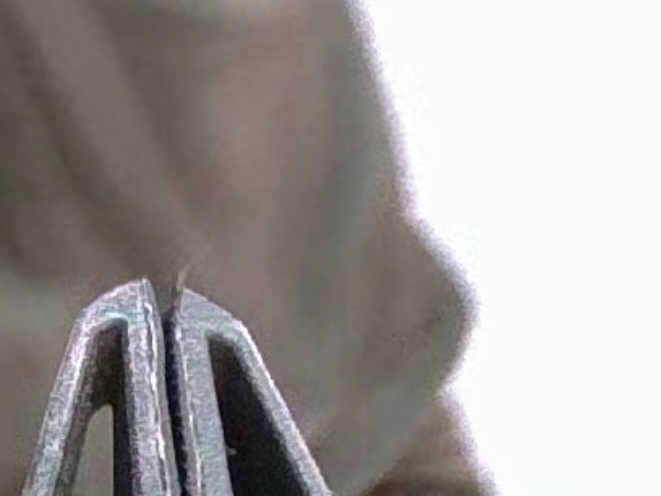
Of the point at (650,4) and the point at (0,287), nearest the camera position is the point at (0,287).
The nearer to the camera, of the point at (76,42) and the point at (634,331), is the point at (76,42).
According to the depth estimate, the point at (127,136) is 20.1 cm from the camera.
